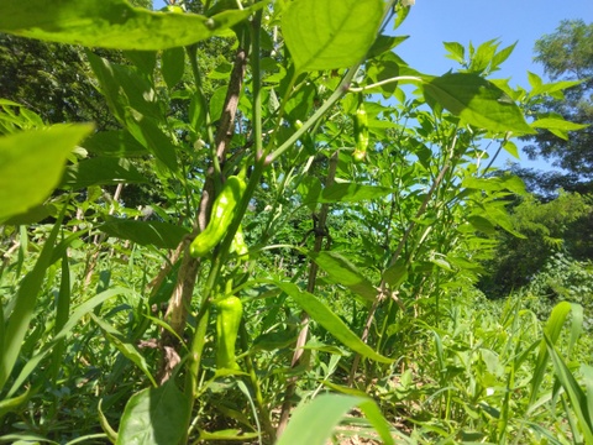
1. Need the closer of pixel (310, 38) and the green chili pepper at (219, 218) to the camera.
pixel (310, 38)
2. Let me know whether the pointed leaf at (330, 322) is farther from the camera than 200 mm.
Yes.
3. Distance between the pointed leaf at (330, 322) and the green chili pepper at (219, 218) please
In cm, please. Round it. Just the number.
13
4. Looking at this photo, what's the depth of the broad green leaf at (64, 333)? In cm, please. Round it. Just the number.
53
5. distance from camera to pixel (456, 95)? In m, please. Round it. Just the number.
0.54
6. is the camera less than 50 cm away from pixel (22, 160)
Yes.
